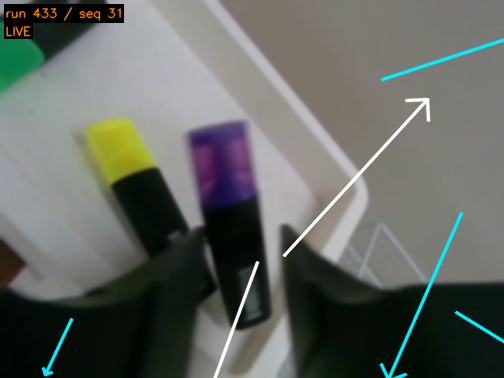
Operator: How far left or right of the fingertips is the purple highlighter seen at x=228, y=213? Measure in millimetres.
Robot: Left 5 mm
